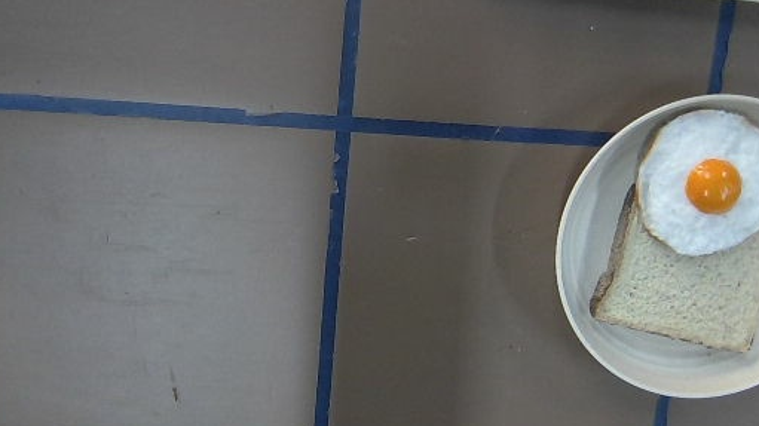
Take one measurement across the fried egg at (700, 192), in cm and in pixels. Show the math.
Real size ≈ 9.0 cm
Endpoints: (665, 241), (750, 123)
Apparent size = √((750 - 665)² + (241 - 123)²) = 145 px
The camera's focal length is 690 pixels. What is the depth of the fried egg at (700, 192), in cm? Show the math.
Depth = focal length · real size / apparent size = 690 · 9.0 / 145 = 42.8 cm
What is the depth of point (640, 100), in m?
0.45
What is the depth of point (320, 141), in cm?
44.8
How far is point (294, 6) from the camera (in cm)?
43.4
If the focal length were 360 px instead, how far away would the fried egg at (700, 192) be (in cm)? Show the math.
Depth = focal length · real size / apparent size = 360 · 9.0 / 145 = 22.3 cm
